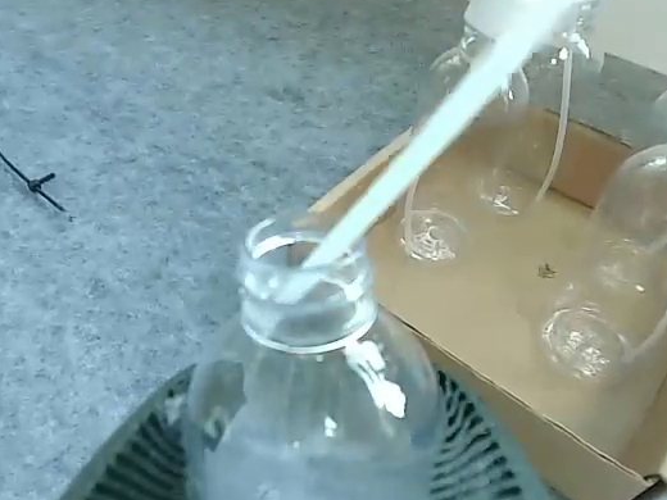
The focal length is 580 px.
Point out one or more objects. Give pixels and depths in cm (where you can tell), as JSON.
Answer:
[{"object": "black cable tie", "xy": [33, 185]}, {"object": "thin dip tube", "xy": [423, 148]}, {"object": "clear bottle", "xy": [312, 444]}, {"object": "box", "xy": [520, 295], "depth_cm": 25.9}]

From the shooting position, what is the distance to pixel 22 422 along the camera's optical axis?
0.692ft

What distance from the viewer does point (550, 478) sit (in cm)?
19.7

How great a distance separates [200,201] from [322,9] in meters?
0.225

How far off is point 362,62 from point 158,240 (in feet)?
0.652

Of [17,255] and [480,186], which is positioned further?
[480,186]

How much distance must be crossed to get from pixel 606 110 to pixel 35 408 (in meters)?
0.352

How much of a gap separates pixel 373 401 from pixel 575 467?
11.9 centimetres

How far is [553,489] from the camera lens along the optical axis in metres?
0.200

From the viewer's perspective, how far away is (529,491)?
82 mm

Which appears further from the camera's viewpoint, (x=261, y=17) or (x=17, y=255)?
(x=261, y=17)

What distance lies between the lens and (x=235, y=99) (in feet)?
1.170

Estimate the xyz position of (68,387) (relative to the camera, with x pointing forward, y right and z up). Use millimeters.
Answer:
(221, -100, -52)

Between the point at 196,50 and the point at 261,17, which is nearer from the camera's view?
the point at 196,50

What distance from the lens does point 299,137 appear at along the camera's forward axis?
1.090 ft

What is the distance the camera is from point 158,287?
0.255 metres

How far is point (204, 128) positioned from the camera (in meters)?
0.334

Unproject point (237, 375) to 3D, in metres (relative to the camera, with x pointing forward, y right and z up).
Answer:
(0.101, -0.017, -0.022)
